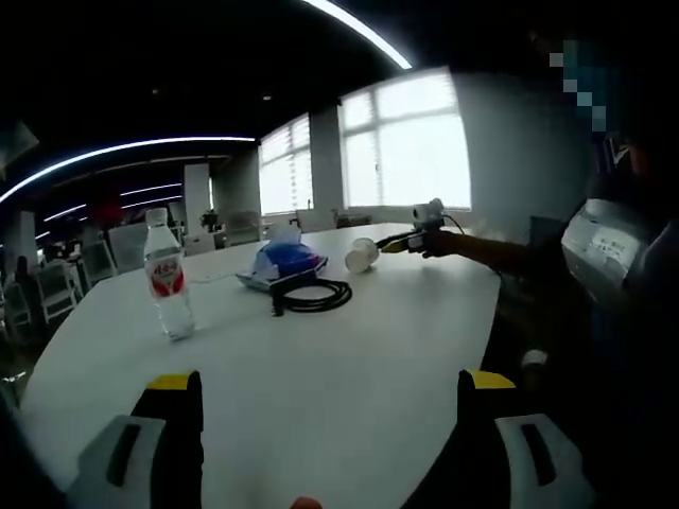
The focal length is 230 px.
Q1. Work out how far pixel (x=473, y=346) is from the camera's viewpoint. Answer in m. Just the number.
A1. 0.21

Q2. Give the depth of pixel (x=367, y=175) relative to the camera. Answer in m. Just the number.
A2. 2.87

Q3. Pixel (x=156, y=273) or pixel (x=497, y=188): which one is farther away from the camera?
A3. pixel (x=497, y=188)

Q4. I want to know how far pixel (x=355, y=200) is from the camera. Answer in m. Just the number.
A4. 3.12

